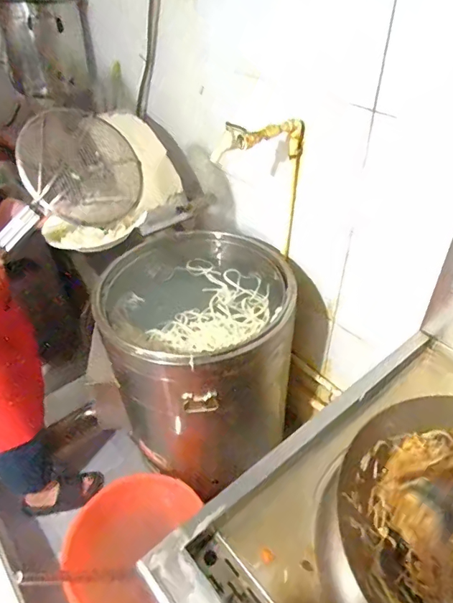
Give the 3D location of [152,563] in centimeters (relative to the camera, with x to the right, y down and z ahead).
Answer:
(-10.8, 38.2, 64.0)

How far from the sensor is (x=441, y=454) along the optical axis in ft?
2.28

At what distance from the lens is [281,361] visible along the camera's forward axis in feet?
3.77

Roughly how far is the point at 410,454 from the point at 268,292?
679 mm

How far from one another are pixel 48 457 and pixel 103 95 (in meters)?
1.35

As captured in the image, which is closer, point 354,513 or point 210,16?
point 354,513

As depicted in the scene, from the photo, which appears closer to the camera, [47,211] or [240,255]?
[47,211]

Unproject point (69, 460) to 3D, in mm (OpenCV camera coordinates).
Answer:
(-564, 574, 1587)

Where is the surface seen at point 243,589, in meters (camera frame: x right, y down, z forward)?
(0.025, 0.432, 0.657)

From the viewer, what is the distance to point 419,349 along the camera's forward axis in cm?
99.9

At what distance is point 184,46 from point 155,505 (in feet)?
4.45

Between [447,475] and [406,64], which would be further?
[406,64]

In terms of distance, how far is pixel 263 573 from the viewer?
0.67 m

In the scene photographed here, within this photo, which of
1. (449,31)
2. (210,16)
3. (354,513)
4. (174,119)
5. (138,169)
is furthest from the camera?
(174,119)

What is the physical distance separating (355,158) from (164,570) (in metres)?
0.91

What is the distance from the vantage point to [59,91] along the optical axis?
161.3cm

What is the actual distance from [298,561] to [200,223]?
107.8 centimetres

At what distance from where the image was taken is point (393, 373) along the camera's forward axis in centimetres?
94.1

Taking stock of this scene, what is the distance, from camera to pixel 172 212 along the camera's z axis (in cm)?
142.9

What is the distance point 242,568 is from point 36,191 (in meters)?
0.76

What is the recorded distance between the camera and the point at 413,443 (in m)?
0.71

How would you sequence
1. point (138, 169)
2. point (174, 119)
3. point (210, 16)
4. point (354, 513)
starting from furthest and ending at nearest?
point (174, 119) → point (210, 16) → point (138, 169) → point (354, 513)

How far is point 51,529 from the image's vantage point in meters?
1.53
